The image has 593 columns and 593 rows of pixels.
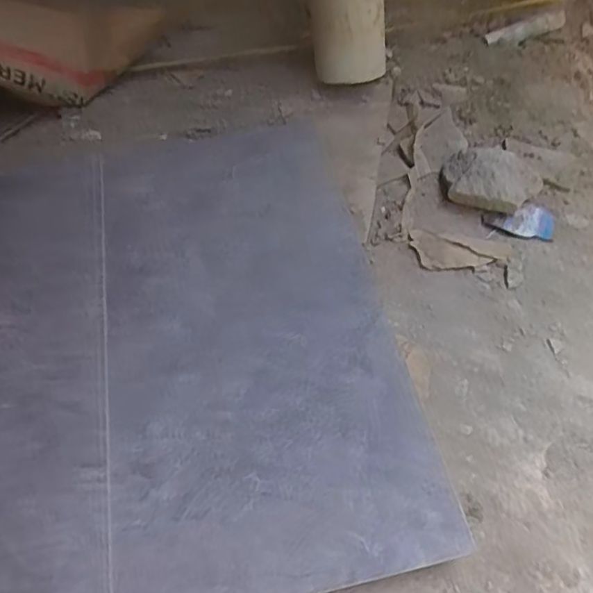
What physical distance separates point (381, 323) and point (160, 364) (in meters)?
0.250

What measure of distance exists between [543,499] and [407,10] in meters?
0.893

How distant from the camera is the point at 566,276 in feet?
2.404

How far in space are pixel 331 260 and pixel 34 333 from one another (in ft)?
1.177

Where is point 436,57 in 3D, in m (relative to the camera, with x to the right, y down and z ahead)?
(0.248, -0.422, 0.981)

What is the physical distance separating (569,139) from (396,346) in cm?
50.2

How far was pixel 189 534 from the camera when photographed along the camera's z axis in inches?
19.38

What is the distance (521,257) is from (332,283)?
269mm

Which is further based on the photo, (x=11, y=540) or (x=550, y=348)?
(x=550, y=348)

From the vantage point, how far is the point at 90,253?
26.88 inches

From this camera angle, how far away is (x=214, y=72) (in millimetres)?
1000

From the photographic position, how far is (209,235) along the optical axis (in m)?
0.703

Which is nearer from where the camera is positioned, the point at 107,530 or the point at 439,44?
the point at 107,530

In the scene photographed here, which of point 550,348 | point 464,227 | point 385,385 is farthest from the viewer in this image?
point 464,227

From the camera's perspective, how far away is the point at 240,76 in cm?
93.5

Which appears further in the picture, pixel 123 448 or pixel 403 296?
pixel 403 296

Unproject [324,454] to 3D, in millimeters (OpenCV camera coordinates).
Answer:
(27, 150, 525)

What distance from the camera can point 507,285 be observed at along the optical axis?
713mm

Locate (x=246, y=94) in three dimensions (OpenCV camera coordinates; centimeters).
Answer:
(-8.6, -34.5, 94.3)

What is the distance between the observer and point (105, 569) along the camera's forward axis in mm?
475

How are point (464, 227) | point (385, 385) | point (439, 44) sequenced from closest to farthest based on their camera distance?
point (385, 385), point (464, 227), point (439, 44)

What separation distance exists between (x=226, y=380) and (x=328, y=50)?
22.26 inches

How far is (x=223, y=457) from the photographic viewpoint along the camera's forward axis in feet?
1.748
